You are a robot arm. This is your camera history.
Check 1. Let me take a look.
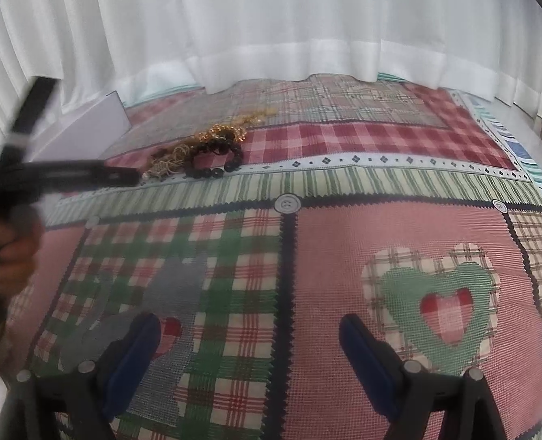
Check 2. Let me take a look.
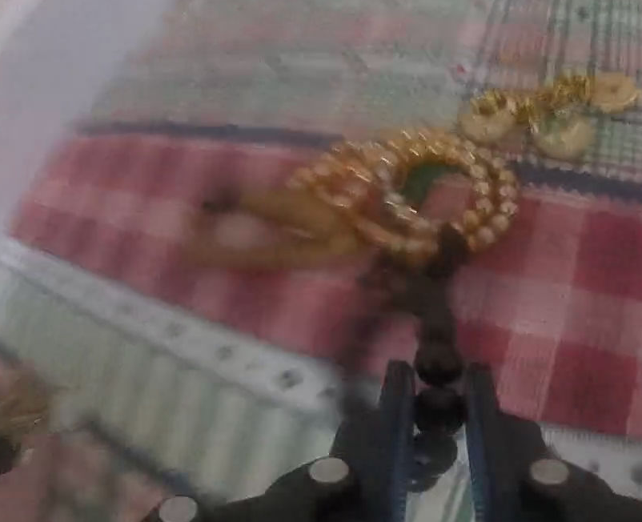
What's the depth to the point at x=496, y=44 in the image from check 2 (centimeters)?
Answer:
20.4cm
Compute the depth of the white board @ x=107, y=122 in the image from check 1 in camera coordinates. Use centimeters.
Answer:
40.4cm
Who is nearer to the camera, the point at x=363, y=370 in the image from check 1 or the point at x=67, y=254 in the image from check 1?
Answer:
the point at x=363, y=370 in the image from check 1
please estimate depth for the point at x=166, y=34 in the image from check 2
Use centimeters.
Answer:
32.9cm
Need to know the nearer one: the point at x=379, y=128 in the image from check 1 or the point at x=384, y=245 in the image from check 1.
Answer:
the point at x=384, y=245 in the image from check 1
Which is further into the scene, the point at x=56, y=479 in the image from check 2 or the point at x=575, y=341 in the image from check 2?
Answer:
the point at x=56, y=479 in the image from check 2
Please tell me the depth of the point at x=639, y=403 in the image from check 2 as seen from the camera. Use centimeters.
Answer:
12.8cm
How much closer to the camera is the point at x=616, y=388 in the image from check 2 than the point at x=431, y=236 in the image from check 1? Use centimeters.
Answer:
4.7cm
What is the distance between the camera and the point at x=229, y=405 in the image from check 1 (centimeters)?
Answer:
11.9cm
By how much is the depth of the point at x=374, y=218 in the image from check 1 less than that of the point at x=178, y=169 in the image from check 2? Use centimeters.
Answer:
5.4cm
